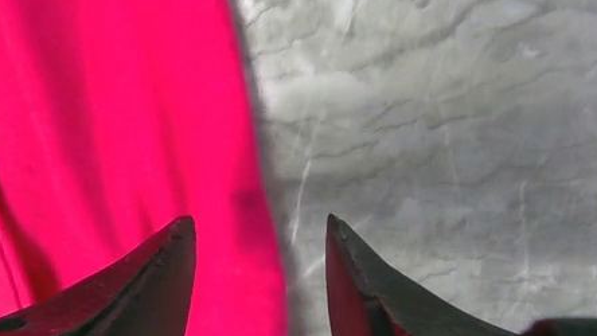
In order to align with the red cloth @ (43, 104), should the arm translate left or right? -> Left
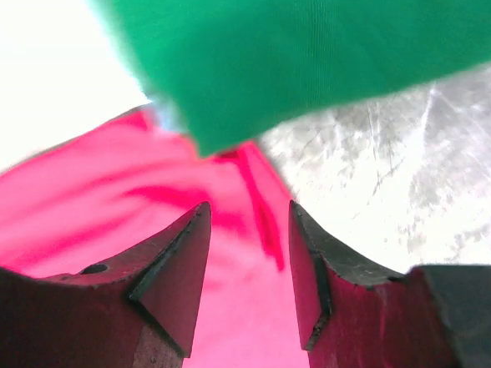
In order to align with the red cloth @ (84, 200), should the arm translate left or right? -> Left
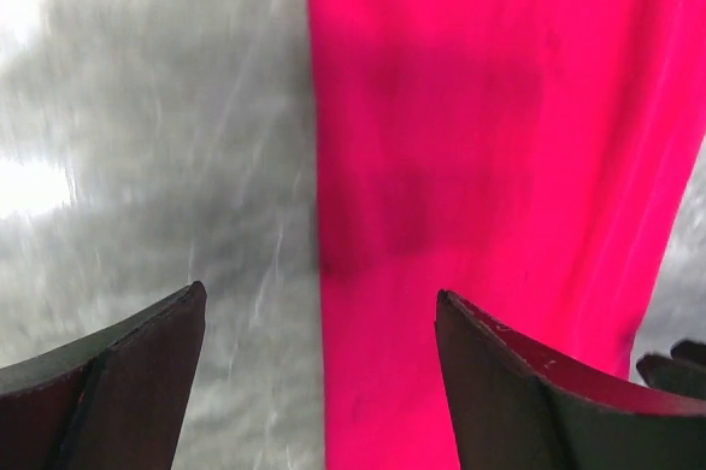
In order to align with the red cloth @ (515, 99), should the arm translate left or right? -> Right
